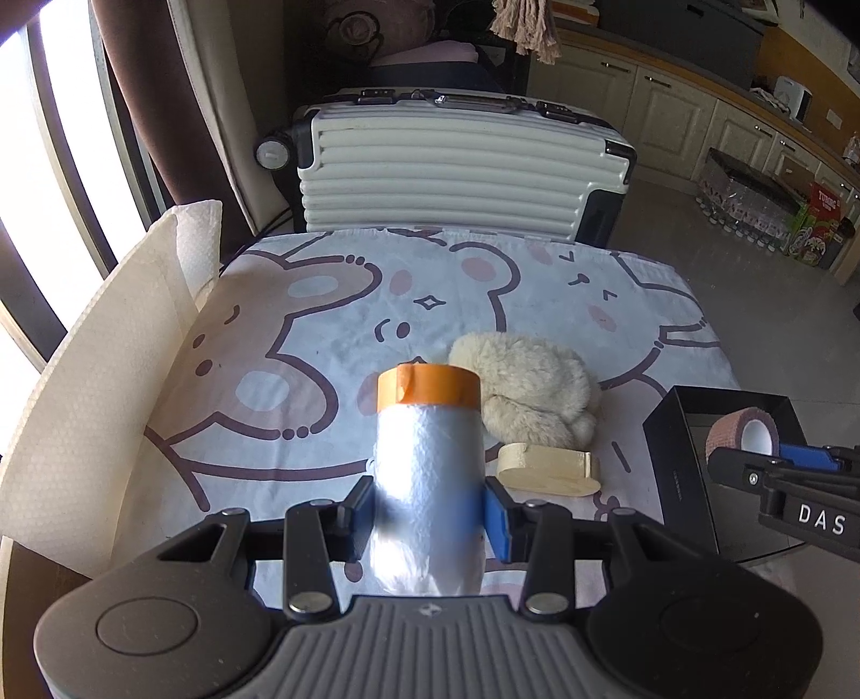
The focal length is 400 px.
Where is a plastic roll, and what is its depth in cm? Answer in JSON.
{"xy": [425, 547], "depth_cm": 12.2}
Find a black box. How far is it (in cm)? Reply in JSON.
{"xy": [736, 535], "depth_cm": 30.9}
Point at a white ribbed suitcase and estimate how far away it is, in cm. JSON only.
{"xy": [479, 161], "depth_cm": 47.4}
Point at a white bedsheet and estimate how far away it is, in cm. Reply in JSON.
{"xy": [264, 418], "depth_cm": 37.8}
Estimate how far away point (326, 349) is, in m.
0.43
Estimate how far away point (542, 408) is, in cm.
33.4
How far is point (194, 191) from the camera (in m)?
0.44
